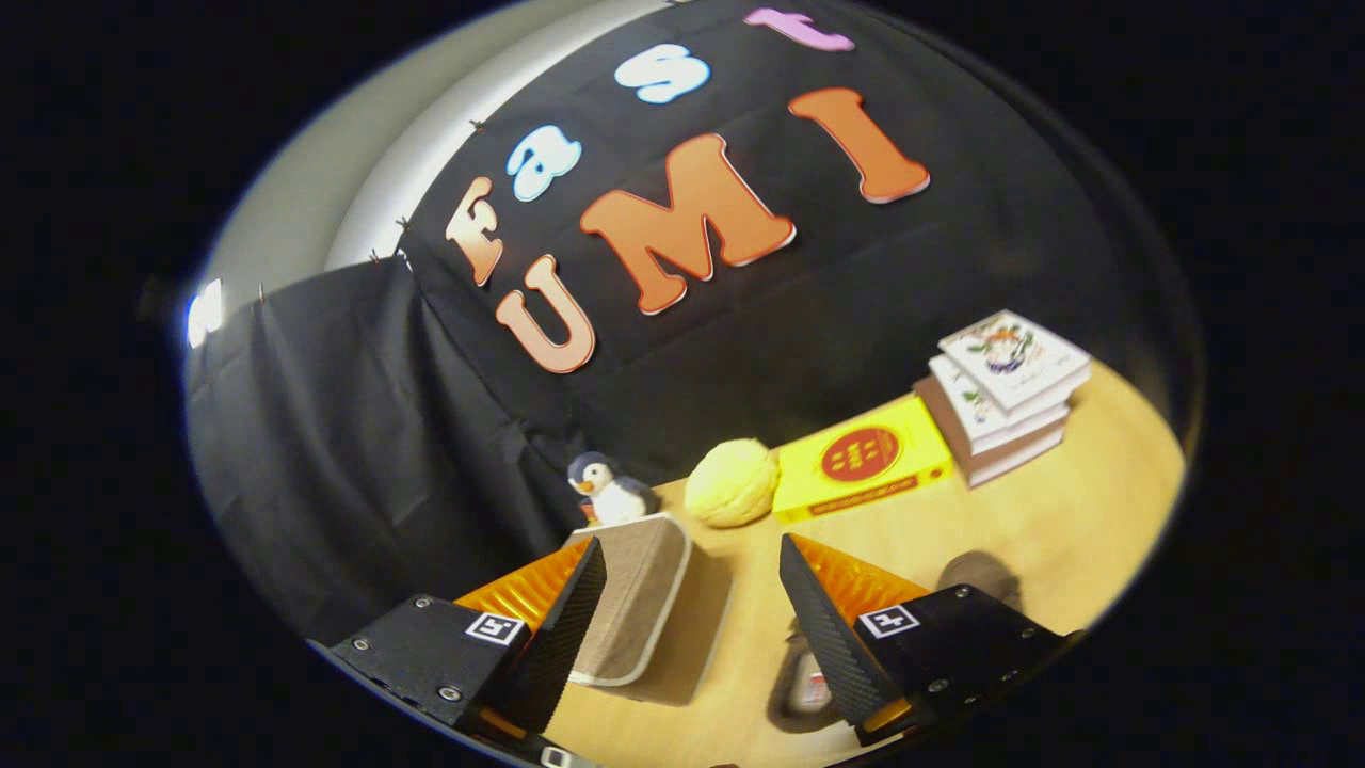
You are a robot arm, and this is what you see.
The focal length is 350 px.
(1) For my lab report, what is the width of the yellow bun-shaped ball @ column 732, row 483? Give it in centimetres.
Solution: 13.6 cm
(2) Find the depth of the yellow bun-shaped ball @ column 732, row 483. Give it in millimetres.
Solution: 495 mm
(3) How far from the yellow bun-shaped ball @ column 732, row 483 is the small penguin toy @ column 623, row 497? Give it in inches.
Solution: 10.8 in
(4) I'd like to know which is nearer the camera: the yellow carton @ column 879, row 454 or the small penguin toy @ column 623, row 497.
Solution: the yellow carton
